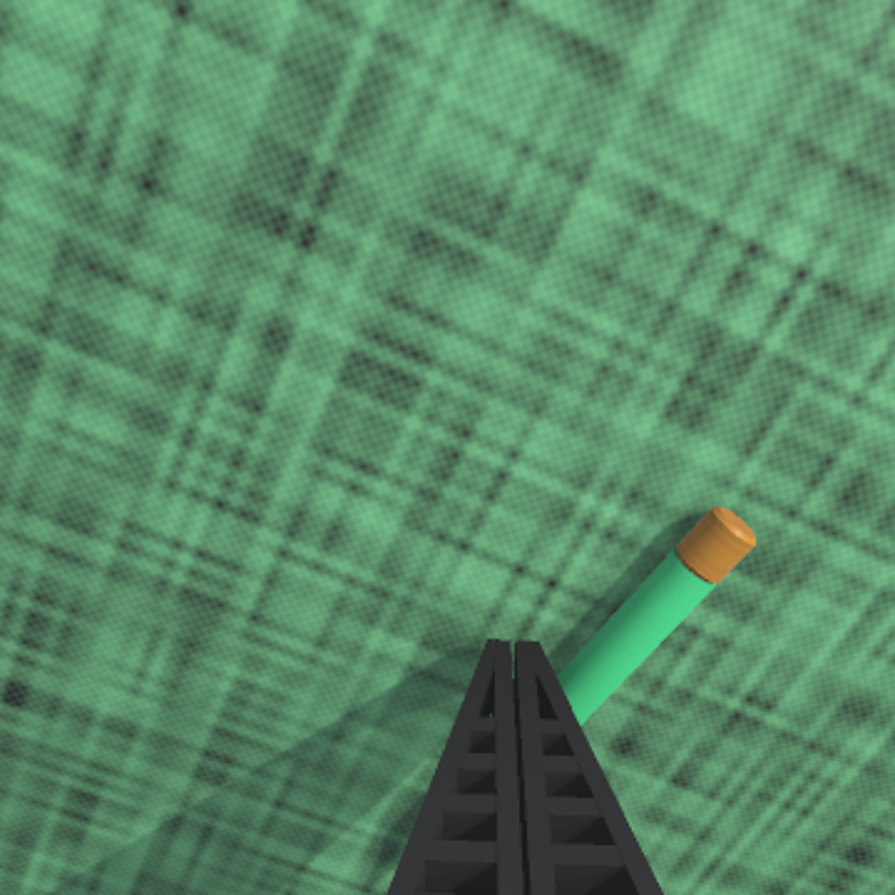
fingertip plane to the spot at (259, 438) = 0.6 cm
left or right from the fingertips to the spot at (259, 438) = Left
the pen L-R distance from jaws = Right 2.7 cm
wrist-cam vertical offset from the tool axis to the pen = Up 1.7 cm
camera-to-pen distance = 15.5 cm
